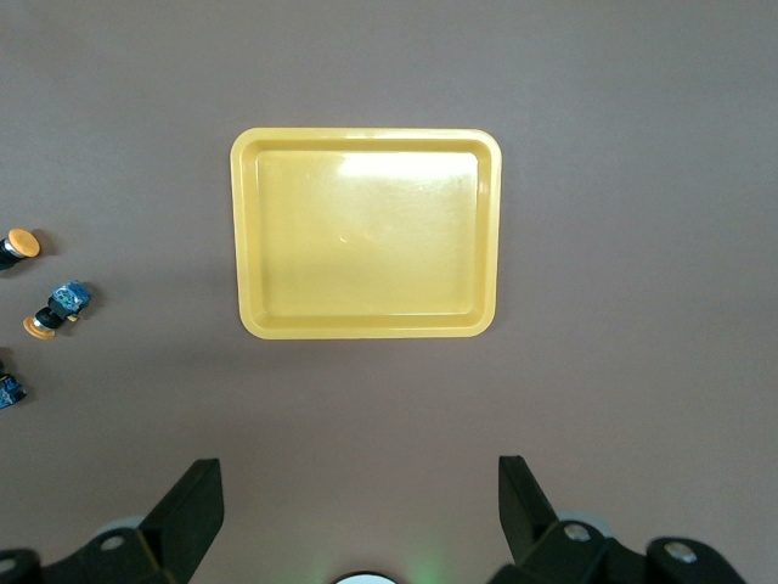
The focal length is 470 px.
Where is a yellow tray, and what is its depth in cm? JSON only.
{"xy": [365, 325], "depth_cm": 62.4}
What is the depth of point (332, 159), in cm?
60.0
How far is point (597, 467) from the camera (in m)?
0.697
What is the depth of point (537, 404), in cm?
67.4
